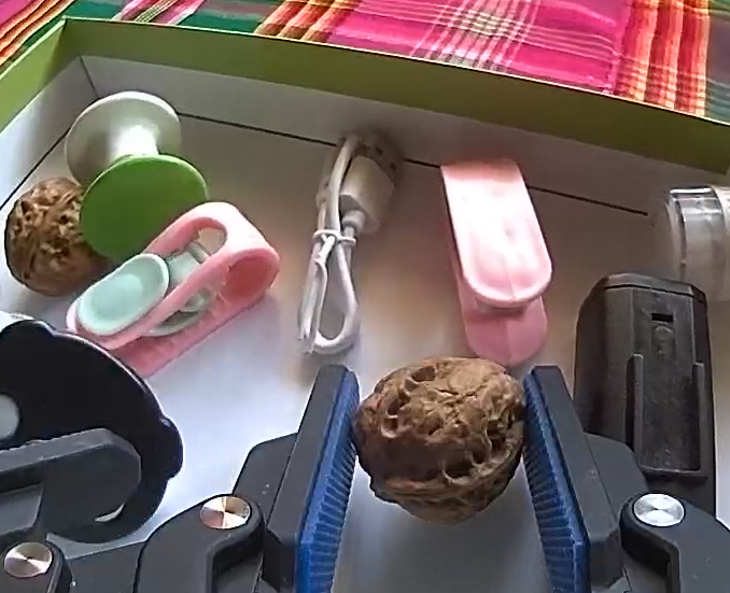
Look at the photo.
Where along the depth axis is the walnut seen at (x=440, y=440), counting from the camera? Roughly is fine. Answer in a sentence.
The z-distance from the camera to the walnut seen at (x=440, y=440) is 10 cm.
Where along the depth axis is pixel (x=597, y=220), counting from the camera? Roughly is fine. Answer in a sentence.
The z-distance from the camera to pixel (x=597, y=220) is 16 cm.
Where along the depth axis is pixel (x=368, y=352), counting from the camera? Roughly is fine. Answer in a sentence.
The z-distance from the camera to pixel (x=368, y=352) is 15 cm.
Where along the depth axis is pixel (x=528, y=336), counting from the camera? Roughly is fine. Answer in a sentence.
The z-distance from the camera to pixel (x=528, y=336) is 13 cm.
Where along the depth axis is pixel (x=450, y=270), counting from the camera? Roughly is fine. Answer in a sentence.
The z-distance from the camera to pixel (x=450, y=270) is 16 cm.
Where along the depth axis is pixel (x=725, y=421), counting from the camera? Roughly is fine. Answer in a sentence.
The z-distance from the camera to pixel (x=725, y=421) is 13 cm.
